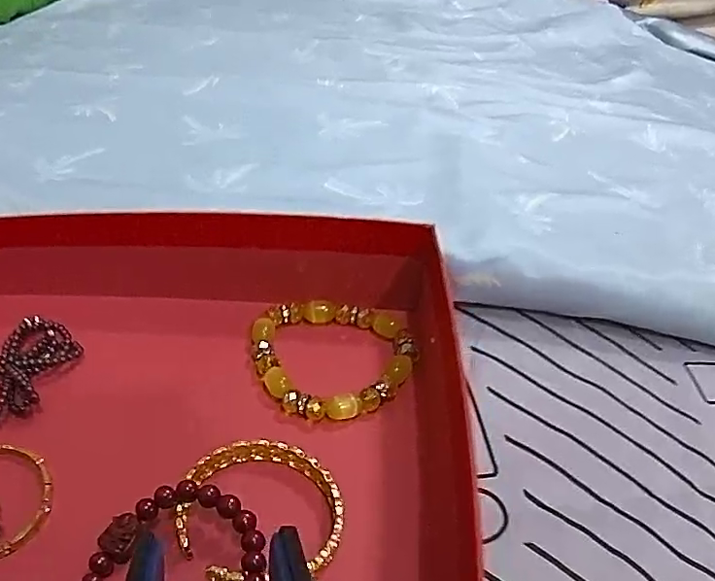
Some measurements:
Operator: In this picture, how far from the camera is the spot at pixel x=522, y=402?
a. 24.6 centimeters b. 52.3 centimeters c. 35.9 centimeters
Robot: a
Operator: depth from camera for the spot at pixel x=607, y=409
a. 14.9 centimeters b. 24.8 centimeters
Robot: b
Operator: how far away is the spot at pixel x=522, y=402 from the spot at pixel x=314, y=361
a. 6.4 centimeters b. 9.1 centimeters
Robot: b
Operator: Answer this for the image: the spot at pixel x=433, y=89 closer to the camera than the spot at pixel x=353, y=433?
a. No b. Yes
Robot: a
